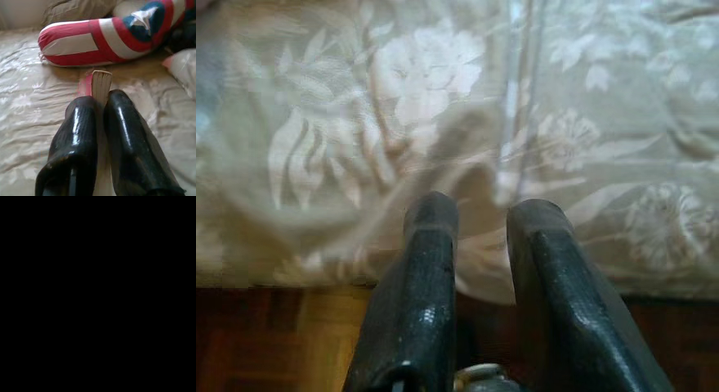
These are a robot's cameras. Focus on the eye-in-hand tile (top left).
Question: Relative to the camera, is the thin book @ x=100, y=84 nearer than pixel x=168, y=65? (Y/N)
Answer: Y

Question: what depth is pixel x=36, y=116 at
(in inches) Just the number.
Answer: 21.6

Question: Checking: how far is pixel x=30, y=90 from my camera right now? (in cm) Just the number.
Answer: 66.1

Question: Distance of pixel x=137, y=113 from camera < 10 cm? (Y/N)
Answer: Y

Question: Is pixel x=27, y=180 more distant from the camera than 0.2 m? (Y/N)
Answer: Y

